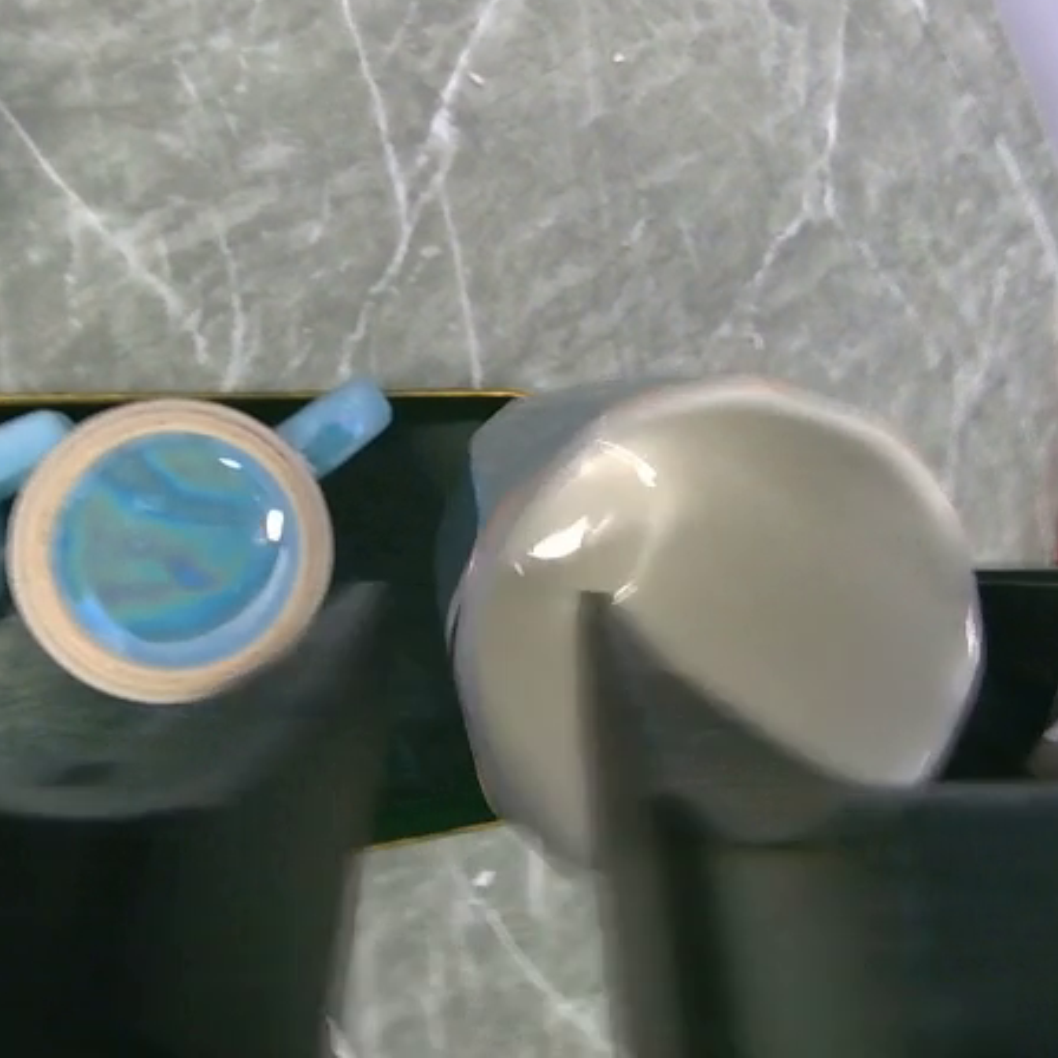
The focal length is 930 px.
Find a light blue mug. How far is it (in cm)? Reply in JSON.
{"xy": [171, 532], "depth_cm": 25.1}
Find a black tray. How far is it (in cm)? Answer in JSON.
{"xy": [390, 492], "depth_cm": 39.1}
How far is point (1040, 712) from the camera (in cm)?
17.1
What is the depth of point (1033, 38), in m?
0.566
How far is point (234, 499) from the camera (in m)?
0.257
